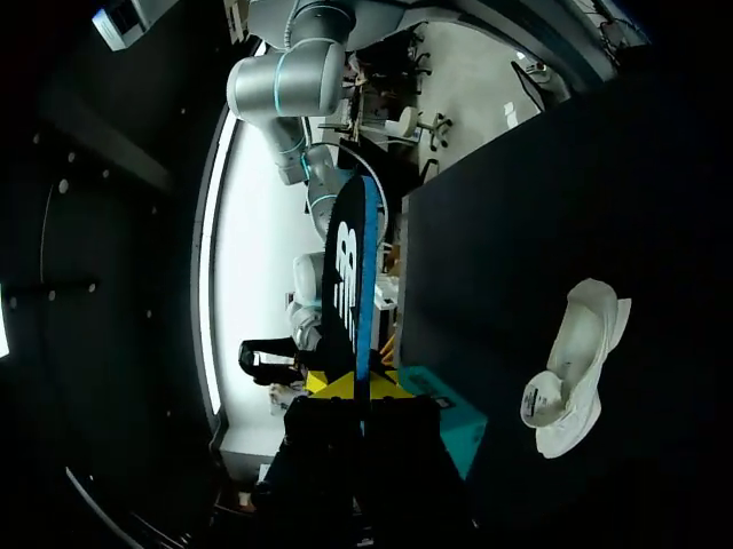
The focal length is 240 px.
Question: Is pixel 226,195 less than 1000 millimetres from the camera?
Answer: No

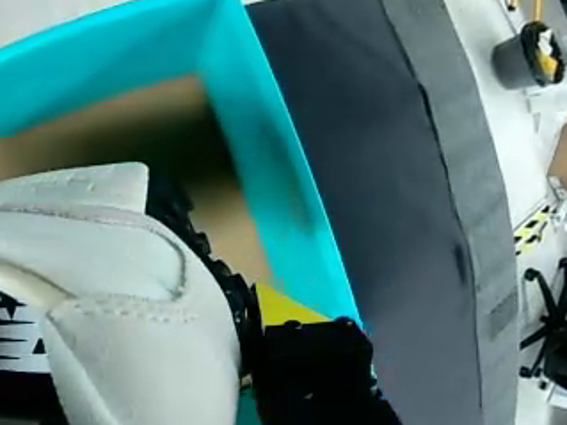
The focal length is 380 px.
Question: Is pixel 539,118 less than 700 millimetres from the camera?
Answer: No

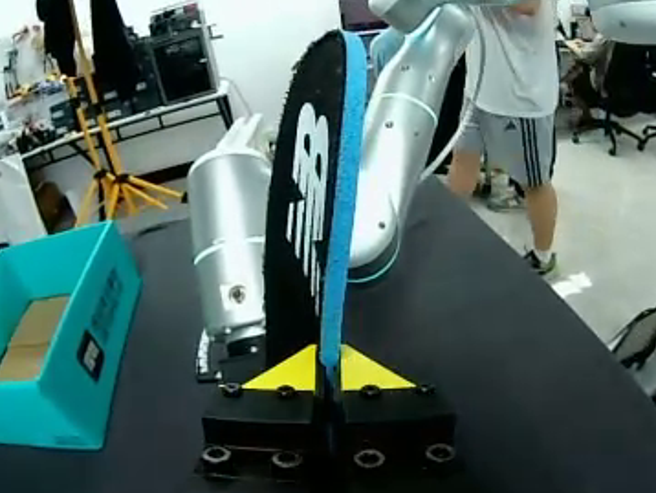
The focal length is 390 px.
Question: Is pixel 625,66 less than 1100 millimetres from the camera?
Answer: No

